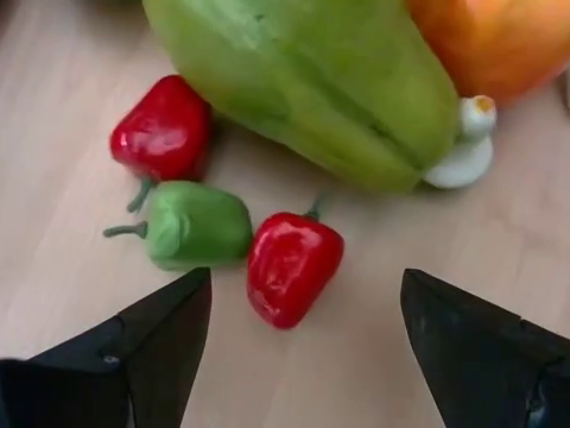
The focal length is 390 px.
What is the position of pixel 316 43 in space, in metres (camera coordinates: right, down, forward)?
(0.007, -0.039, 0.087)

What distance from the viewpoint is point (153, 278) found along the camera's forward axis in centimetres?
13.5

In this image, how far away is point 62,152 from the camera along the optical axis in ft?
0.456

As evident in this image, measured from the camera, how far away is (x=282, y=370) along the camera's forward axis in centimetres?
13.3

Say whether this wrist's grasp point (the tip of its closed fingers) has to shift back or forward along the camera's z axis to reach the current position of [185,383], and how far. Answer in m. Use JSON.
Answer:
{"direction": "back", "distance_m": 0.025}

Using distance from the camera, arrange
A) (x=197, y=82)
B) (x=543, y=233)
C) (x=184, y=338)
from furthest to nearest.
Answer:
(x=543, y=233), (x=197, y=82), (x=184, y=338)

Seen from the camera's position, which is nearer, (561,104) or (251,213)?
(251,213)

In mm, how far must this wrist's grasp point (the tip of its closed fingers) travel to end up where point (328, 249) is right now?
14

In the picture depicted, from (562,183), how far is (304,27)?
0.440 feet

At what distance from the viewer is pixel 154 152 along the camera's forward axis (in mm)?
119

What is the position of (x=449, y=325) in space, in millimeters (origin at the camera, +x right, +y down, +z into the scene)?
(35, 24, 83)

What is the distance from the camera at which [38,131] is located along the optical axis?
14.0 cm

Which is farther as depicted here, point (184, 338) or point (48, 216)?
point (48, 216)

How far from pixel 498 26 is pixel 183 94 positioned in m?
0.094

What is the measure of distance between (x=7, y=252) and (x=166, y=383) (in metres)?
0.095

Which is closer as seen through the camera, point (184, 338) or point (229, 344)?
point (184, 338)

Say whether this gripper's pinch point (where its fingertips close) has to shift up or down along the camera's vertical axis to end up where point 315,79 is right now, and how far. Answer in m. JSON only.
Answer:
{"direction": "up", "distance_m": 0.052}

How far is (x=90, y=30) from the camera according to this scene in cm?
14.9

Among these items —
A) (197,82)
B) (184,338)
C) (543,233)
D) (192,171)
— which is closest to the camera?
(184,338)

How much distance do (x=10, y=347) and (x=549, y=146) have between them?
218mm

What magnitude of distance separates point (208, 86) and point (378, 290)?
0.092 meters

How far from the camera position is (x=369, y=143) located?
0.103 metres

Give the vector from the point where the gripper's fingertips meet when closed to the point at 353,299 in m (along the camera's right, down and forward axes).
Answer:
(0.017, 0.011, 0.031)

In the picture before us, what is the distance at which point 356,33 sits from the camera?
0.293 ft

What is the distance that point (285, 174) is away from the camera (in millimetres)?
146

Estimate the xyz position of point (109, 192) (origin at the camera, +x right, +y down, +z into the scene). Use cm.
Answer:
(-6.4, -0.8, 13.8)

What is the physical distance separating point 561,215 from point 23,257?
0.671 feet
